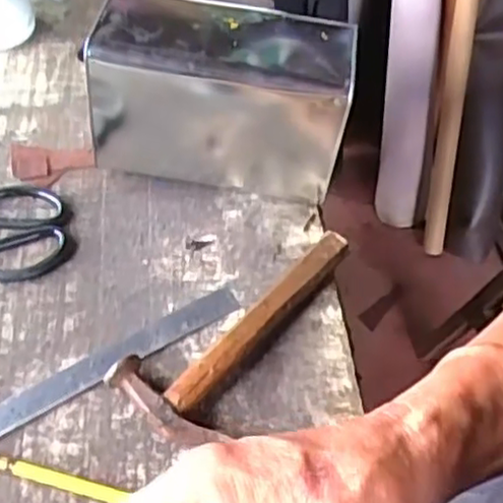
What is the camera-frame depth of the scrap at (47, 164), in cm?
71.2
